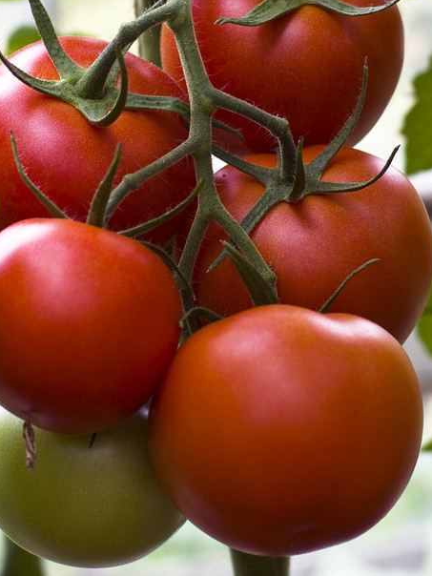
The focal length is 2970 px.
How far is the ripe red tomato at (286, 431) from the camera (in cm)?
70.3
